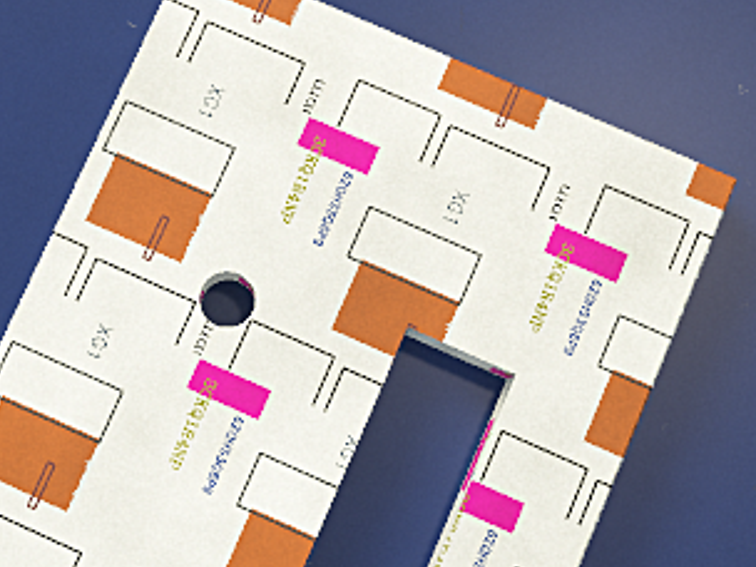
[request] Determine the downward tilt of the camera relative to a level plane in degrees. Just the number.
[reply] 80
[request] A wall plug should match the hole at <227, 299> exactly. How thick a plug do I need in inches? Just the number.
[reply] 0.5
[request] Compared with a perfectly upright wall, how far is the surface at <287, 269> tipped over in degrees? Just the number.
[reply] 90
